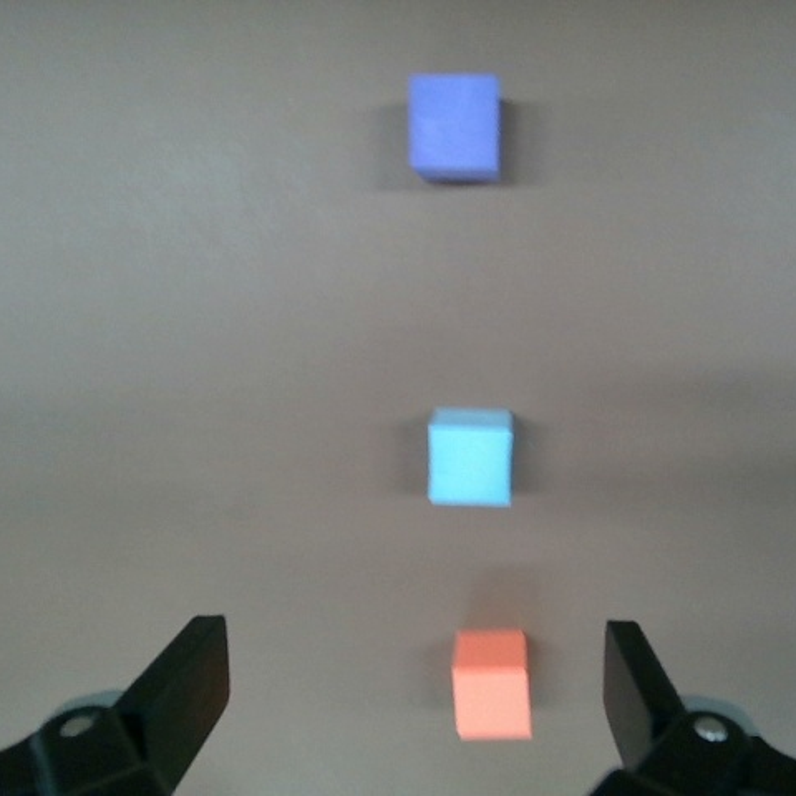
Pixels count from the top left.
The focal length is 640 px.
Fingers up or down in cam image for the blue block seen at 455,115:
Up
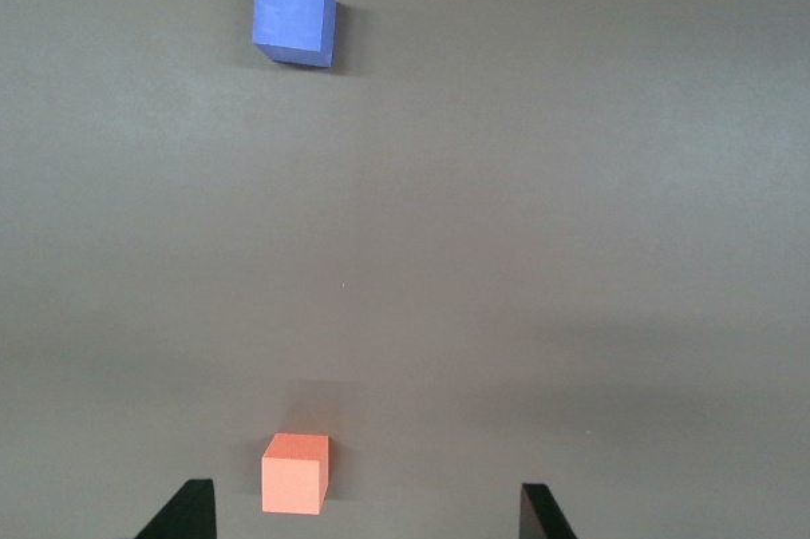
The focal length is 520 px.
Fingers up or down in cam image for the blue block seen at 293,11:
Up
